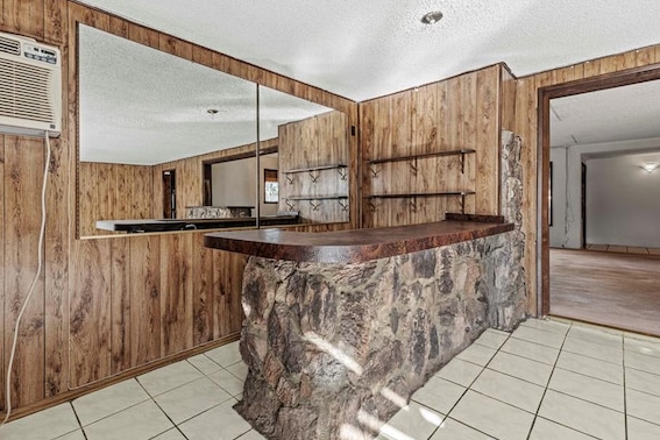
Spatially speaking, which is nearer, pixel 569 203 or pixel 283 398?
pixel 283 398

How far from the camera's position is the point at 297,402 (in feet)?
5.15

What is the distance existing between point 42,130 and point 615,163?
34.9 ft

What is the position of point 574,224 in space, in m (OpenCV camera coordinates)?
(5.64, 0.08, 7.97)

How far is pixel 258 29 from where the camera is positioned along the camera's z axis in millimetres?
2272

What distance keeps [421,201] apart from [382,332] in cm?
207

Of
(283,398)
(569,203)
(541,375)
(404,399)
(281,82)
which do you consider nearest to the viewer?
(283,398)

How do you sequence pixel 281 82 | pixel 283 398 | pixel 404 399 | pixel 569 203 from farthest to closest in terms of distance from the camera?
pixel 569 203 > pixel 281 82 > pixel 404 399 > pixel 283 398

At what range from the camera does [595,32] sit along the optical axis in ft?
8.05

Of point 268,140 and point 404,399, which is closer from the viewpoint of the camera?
point 404,399

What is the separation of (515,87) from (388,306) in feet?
9.05

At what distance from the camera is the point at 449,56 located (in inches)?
109

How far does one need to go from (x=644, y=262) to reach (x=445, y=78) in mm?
5893

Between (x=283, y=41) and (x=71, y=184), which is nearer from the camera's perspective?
(x=71, y=184)

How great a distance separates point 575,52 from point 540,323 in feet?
7.79

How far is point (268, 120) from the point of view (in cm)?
308

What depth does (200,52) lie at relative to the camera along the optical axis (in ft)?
8.07

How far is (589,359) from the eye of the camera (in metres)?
2.51

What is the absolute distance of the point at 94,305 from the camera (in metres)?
1.97

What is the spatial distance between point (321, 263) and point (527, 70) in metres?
2.98

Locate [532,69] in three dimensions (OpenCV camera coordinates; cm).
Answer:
(185, -139, 309)

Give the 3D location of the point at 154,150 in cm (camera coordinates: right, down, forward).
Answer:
(-126, -50, 227)

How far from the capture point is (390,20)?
2212 mm
